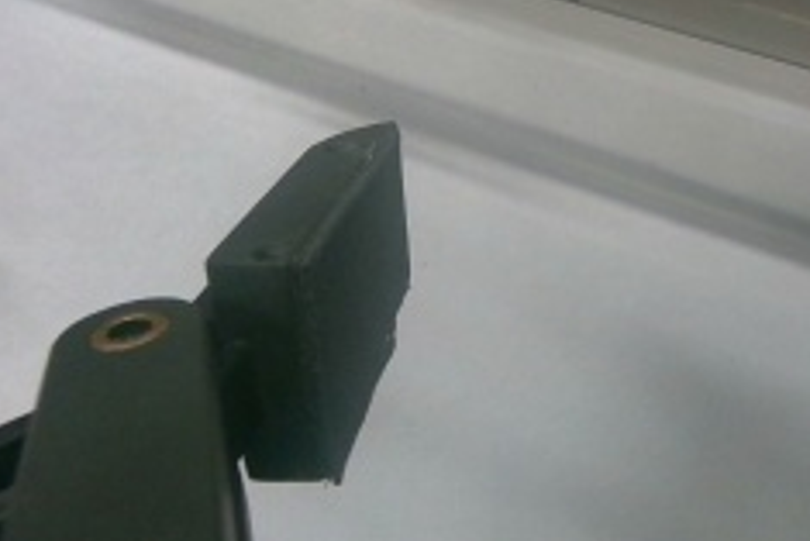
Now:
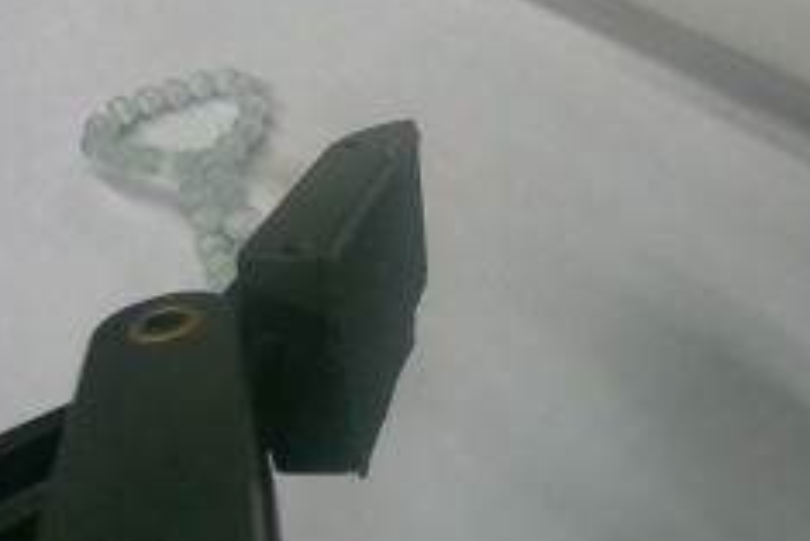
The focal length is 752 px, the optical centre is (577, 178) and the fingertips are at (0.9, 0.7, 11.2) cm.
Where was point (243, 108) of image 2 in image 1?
out of view
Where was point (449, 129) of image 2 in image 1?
[95, 178]
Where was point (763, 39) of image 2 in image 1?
[391, 59]
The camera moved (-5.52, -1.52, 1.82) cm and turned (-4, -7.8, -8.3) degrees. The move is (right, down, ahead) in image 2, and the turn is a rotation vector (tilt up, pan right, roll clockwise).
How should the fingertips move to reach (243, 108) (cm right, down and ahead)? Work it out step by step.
Same point in image 1: out of view, so can't triangulate
Estimated depth ≈ 15.9 cm
Right of the camera = (x − centre x) × depth / focal length = (243 − 577) × 15.9 / 752 = -7.1 cm
Down from the camera = (y − centre y) × depth / focal length = (108 − 178) × 15.9 / 752 = -1.5 cm
Offset = (right, down, depth) − fingertips = (-7.1, -1.5, 15.9) − (0.9, 0.7, 11.2) = (-8.0, -2.2, 4.7) cm
Between the fingers? no
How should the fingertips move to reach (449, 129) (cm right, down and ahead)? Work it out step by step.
Same point in image 1: (95, 178)
Lens distortion: small
With the camera's turn undone = (95, 178) rotated by (4, 7.8, 8.3) degrees = (234, 69)
Shift in x = 234 − 449 = -215 px
Pixels from centre = 234 − 577 = -343 px
Depth = (focal length × move right − pixels from centre × move ahead) / shift = (752 × (-5.52) − (-343) × 1.82) / (-215) = (-4151.04 − (-624.26)) / (-215) = -3526.78 / (-215) = 16.4 cm
Right of the camera = (x − centre x) × depth / focal length = (449 − 577) × 16.4 / 752 = -2.8 cm
Down from the camera = (y − centre y) × depth / focal length = (129 − 178) × 16.4 / 752 = -1.1 cm
Offset = (right, down, depth) − fingertips = (-2.8, -1.1, 16.4) − (0.9, 0.7, 11.2) = (-3.7, -1.8, 5.2) cm
Between the fingers? no
